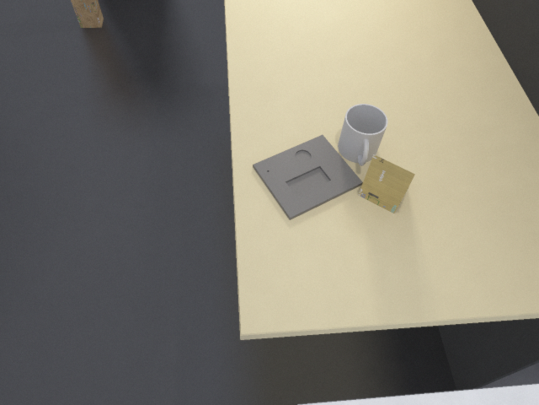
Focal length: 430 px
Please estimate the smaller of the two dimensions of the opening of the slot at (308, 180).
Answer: 0.043 m.
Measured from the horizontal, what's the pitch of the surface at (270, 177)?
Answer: 0 degrees.
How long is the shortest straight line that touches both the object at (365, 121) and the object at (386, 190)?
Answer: 0.017 m.
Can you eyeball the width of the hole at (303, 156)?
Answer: 0.035 m.
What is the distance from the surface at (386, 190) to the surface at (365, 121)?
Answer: 0.194 m.
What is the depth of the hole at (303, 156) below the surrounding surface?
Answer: 0.004 m.
